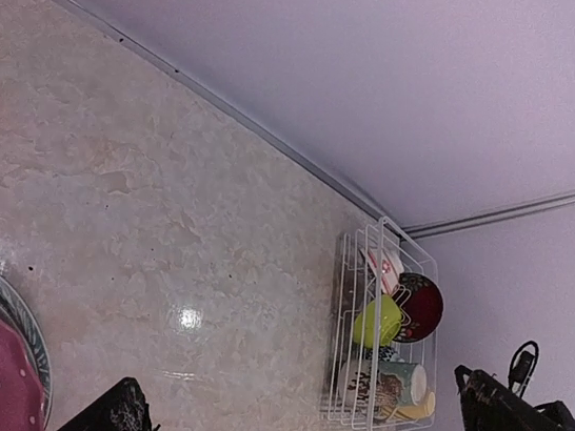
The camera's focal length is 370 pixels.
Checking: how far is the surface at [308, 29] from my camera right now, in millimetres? approx. 461 mm
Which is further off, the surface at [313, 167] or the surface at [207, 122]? the surface at [313, 167]
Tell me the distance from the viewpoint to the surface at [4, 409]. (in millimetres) approx. 223 mm
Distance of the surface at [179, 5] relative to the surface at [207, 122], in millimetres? approx. 184 mm
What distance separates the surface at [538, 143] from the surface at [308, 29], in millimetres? approx. 503 mm
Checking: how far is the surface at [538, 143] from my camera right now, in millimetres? approx. 610 mm
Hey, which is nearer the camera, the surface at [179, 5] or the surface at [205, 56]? the surface at [179, 5]
